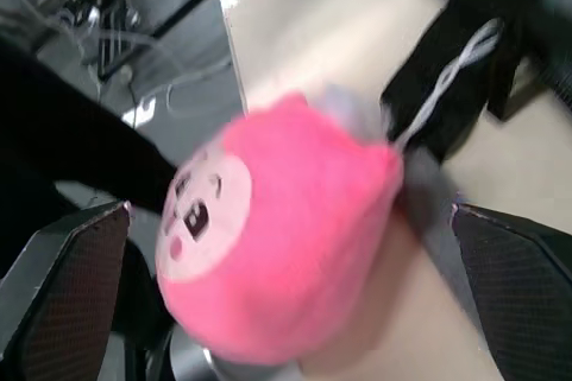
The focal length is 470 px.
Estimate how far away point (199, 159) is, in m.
0.171
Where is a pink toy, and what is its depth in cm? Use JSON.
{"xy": [277, 209], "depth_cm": 13.4}
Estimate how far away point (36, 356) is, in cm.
6.0
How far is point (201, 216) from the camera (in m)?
0.148
